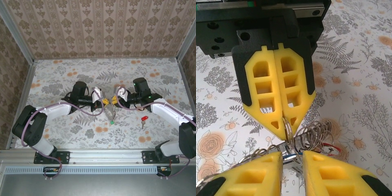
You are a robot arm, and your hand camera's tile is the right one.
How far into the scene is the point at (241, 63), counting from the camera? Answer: approx. 10.1 centimeters
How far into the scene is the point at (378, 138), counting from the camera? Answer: approx. 27.4 centimeters
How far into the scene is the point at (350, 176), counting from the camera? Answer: approx. 6.3 centimeters
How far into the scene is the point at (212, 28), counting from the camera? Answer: approx. 10.2 centimeters
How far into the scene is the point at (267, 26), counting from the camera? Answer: approx. 10.9 centimeters
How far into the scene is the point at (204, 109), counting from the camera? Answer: approx. 28.4 centimeters
